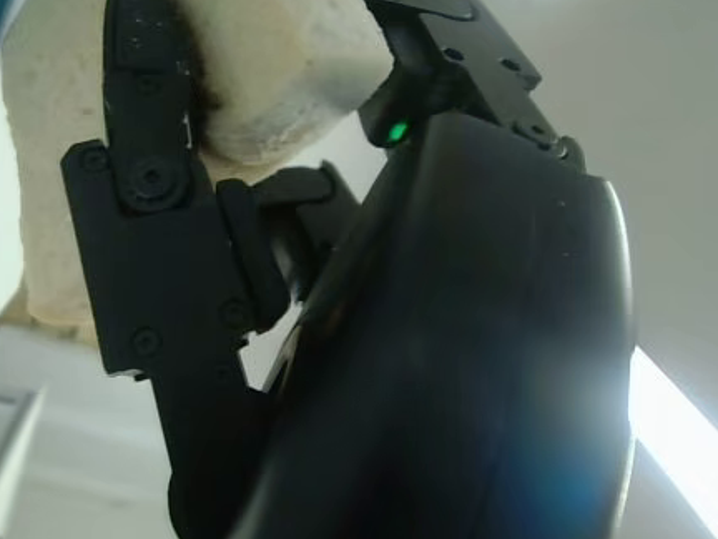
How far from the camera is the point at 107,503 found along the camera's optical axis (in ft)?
11.448

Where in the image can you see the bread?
[211, 19]

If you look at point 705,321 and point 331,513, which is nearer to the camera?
point 331,513

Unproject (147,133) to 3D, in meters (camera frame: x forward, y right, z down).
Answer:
(0.075, -0.034, -0.022)

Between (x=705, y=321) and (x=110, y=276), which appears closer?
(x=110, y=276)

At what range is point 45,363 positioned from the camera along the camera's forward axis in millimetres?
3248

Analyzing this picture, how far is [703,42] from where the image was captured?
245.1 centimetres

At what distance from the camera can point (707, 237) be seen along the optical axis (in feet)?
7.627

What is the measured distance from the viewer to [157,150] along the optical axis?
75 millimetres

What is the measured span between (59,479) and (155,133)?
4268 millimetres

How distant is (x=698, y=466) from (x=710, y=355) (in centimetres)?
50.1

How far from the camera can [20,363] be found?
3192 mm

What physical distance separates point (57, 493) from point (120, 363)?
4.167m

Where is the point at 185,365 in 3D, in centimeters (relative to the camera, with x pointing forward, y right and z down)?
(7.1, -2.5, 1.4)

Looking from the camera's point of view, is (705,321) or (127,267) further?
(705,321)

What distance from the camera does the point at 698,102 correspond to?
2437 mm

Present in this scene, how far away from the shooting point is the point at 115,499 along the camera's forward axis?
11.703 feet
